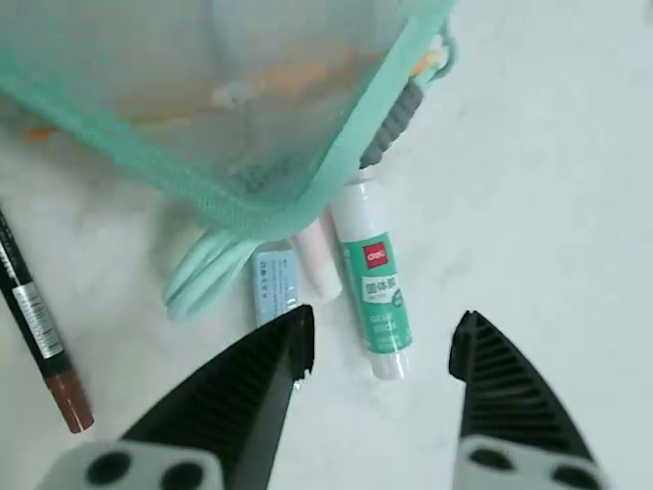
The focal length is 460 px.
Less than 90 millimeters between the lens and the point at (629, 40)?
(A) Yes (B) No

(B) No

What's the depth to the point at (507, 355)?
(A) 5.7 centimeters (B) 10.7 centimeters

(B) 10.7 centimeters

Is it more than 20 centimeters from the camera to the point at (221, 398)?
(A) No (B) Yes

(A) No

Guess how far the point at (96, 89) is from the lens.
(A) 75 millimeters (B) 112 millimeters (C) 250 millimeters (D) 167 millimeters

(D) 167 millimeters

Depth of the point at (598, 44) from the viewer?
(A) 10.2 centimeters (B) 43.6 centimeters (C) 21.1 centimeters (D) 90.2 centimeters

(C) 21.1 centimeters

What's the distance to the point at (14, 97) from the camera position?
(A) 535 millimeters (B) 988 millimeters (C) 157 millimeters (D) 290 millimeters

(C) 157 millimeters

